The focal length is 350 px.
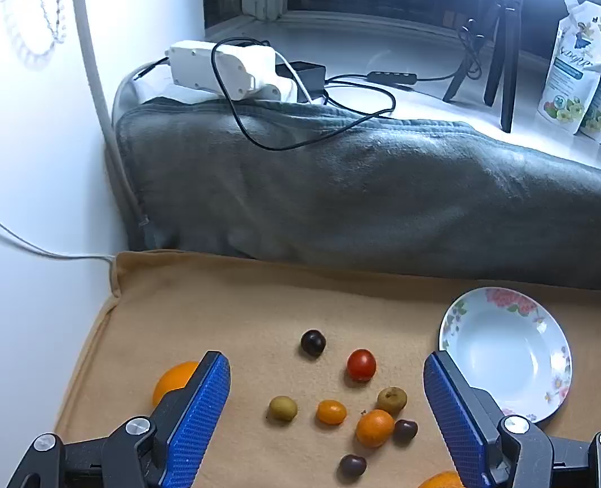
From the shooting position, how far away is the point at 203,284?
42.7cm

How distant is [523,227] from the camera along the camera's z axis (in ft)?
1.10

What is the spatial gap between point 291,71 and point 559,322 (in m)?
0.47

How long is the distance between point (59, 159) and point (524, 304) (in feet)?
1.85

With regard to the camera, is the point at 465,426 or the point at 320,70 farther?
the point at 320,70

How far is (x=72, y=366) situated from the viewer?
324 mm

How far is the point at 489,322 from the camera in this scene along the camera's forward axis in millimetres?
369

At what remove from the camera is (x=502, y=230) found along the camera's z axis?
1.116ft

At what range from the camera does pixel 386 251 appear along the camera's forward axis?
37.5cm

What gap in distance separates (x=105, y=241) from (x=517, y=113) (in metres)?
0.60

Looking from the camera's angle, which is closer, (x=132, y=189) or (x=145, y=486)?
(x=145, y=486)

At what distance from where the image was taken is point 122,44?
0.33 m

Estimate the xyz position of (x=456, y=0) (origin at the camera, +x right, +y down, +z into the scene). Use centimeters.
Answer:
(45.4, -75.7, 78.4)

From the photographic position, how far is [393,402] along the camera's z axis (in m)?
0.30

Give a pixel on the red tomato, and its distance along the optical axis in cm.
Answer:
[361, 365], 33.0 cm

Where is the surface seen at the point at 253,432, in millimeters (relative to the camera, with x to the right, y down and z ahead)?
(-49, 183, 302)

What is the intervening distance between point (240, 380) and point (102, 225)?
252 millimetres
